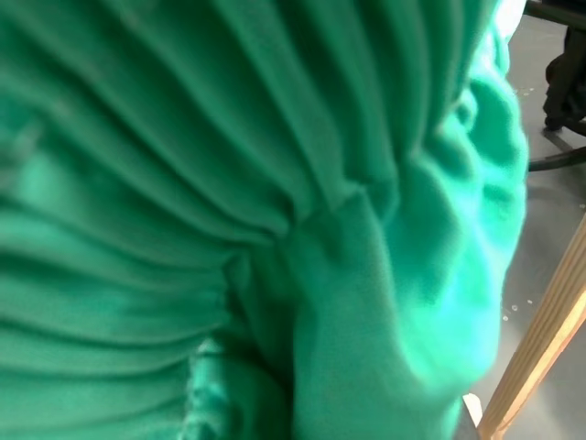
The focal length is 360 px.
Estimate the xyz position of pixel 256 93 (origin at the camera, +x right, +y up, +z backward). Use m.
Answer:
(-0.006, 0.024, -0.069)

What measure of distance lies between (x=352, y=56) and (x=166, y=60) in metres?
0.04

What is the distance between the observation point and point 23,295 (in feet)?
0.23

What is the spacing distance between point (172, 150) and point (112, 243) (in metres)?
0.02

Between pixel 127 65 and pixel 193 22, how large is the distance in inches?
0.57

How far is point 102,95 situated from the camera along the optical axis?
66 millimetres

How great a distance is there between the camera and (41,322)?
71 mm

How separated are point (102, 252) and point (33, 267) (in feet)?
0.04

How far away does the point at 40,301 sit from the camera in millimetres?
71

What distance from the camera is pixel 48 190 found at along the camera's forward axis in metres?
0.07

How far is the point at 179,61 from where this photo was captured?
6.5cm

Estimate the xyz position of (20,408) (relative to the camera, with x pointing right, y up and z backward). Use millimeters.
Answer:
(-57, -40, -75)

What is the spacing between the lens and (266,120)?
2.84 inches

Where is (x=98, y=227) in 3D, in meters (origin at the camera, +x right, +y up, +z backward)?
(-0.039, -0.002, -0.072)

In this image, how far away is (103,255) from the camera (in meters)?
0.07

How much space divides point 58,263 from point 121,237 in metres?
0.01

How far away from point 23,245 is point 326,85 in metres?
0.07

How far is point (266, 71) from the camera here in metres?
0.07
